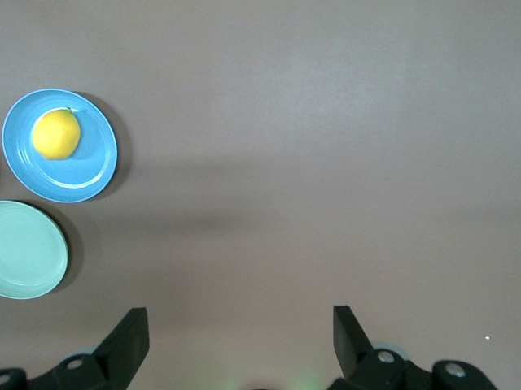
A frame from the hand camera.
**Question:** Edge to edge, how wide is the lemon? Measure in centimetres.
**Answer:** To fit around the lemon, the fingers should spread 8.1 centimetres.

